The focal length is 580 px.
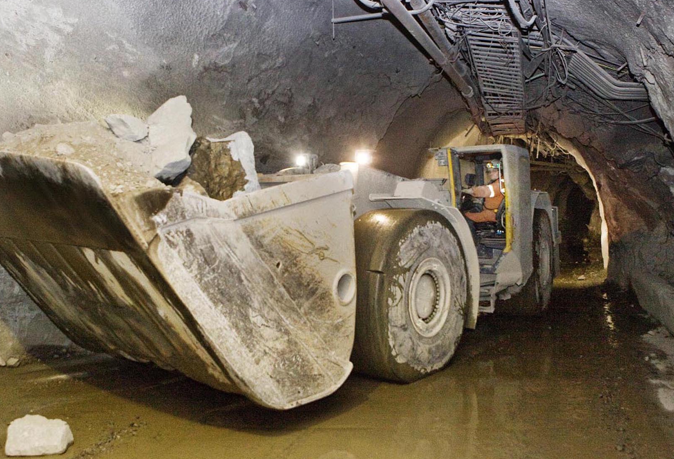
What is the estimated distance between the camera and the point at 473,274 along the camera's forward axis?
499 cm

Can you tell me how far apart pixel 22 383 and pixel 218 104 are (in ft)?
11.4

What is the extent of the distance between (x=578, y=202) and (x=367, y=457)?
67.1ft

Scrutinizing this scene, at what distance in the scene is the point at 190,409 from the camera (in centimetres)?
384

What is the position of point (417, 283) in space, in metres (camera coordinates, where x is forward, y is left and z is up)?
(4.38, -0.61, -0.41)

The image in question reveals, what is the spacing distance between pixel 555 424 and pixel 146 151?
305cm

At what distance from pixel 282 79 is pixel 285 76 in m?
0.05

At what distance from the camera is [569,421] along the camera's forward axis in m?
3.80

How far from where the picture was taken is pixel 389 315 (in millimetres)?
4027

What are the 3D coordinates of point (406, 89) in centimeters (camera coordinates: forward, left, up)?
(924, -111, 224)

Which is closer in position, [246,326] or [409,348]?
[246,326]

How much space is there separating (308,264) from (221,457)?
117 cm

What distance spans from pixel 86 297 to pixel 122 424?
841 mm

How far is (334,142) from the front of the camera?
8.52m

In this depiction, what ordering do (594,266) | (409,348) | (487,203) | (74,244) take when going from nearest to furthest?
(74,244), (409,348), (487,203), (594,266)

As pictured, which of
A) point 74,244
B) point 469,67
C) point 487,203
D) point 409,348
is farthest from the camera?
point 469,67

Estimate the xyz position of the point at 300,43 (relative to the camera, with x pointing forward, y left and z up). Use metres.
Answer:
(7.09, 0.46, 2.31)

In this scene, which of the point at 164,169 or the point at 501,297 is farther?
the point at 501,297

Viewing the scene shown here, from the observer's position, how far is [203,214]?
2.81 metres

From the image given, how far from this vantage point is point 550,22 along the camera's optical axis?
590 cm

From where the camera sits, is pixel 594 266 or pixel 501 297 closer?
pixel 501 297

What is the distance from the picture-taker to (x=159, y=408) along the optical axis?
3.84 m

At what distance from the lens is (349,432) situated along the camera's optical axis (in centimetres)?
355
